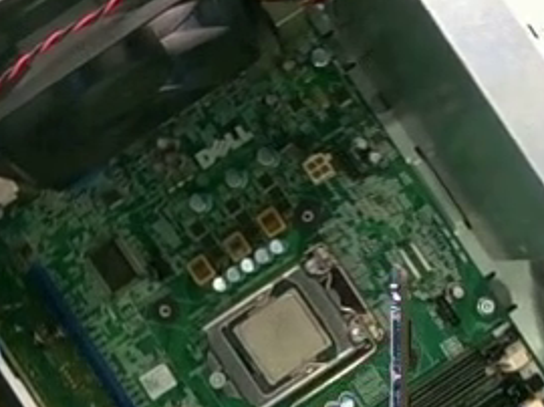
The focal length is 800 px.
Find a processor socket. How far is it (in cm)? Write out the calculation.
Pixel: (291, 337)
Edge pixels: (228, 381), (355, 292)
Span in the image = sqrt((355 - 228)**2 + (381 - 292)**2) = 155 px
Real span ~ 6.7 cm
Distance from the camera = focal length * real span / span in the image = 800 * 6.7 / 155 = 34.6 cm
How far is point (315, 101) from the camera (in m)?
0.354
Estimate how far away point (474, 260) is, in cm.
35.4
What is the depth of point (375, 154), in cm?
34.7
